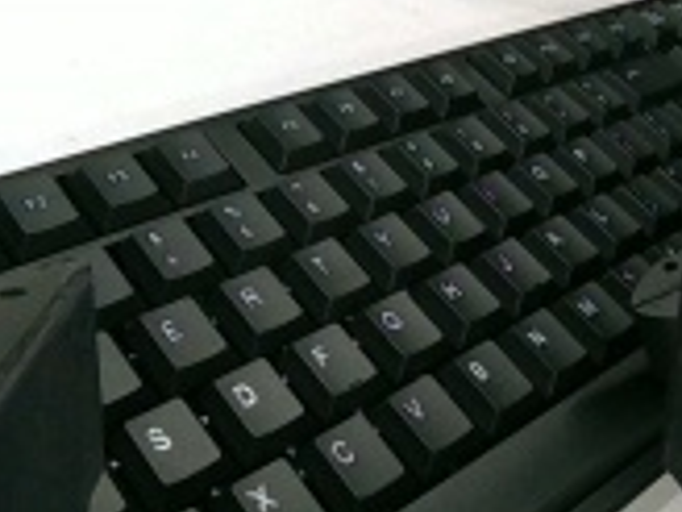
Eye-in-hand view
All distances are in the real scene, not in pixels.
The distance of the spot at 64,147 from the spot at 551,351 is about 5.1 inches.
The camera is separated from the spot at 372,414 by 7.0 inches.
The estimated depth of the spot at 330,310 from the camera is 7.4 inches.
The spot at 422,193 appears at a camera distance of 8.8 inches.
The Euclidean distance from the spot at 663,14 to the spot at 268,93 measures 6.0 inches.
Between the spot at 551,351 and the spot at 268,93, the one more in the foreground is the spot at 551,351.
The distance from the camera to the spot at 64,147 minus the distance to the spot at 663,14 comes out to -3.7 inches.
